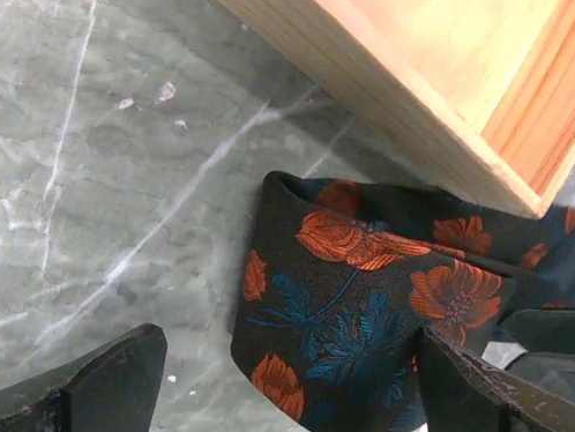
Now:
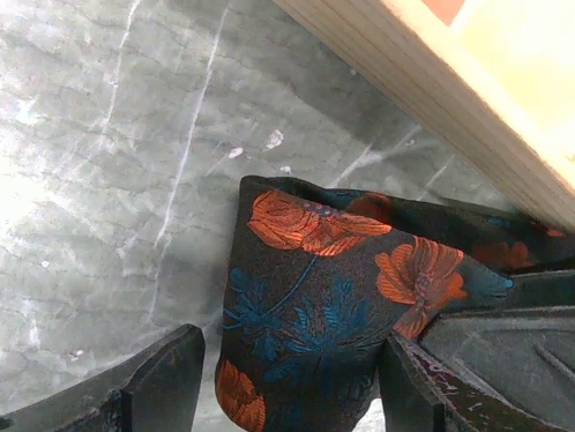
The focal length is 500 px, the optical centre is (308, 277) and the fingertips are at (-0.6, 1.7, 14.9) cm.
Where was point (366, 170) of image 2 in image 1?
[265, 127]
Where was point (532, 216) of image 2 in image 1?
[440, 180]
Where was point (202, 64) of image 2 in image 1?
[84, 10]
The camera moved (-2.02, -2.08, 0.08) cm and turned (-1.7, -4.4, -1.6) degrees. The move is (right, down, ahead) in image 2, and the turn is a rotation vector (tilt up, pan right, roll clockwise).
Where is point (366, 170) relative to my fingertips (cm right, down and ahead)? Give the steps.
Match in image 1: (265, 127)
Lens distortion: small
Without the rotation = (265, 127) rotated by (1.7, 4.4, 1.6) degrees = (308, 111)
Shift in y = 111 − 170 = -59 px
Pixels from centre = 111 − 277 = -166 px
Depth = (focal length × move down − pixels from centre × move ahead) ÷ shift = (500 × (-2.08) − (-166) × 0.08) ÷ (-59) = (-1040 − (-13.28)) ÷ (-59) = -1026.72 ÷ (-59) = 17.4 cm
Right of the camera = (x − centre x) × depth ÷ focal length = (366 − 308) × 17.4 ÷ 500 = 2.0 cm
Down from the camera = (y − centre y) × depth ÷ focal length = (170 − 277) × 17.4 ÷ 500 = -3.7 cm
From the fingertips = (right, down, depth) − fingertips = (2.0, -3.7, 17.4) − (-0.6, 1.7, 14.9) = (2.6, -5.4, 2.5) cm
If I closed now, would that point be between the fingertips? no
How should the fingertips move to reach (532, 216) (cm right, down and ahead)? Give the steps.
Match in image 1: (440, 180)
Lens distortion: small
Without the rotation = (440, 180) rotated by (1.7, 4.4, 1.6) degrees = (486, 166)
Shift in y = 166 − 216 = -50 px
Pixels from centre = 166 − 277 = -111 px
Depth = (focal length × move down − pixels from centre × move ahead) ÷ shift = (500 × (-2.08) − (-111) × 0.08) ÷ (-50) = (-1040 − (-8.88)) ÷ (-50) = -1031.12 ÷ (-50) = 20.6 cm
Right of the camera = (x − centre x) × depth ÷ focal length = (532 − 308) × 20.6 ÷ 500 = 9.2 cm
Down from the camera = (y − centre y) × depth ÷ focal length = (216 − 277) × 20.6 ÷ 500 = -2.5 cm
From the fingertips = (right, down, depth) − fingertips = (9.2, -2.5, 20.6) − (-0.6, 1.7, 14.9) = (9.8, -4.2, 5.7) cm
If I closed now, would that point be between the fingertips? no
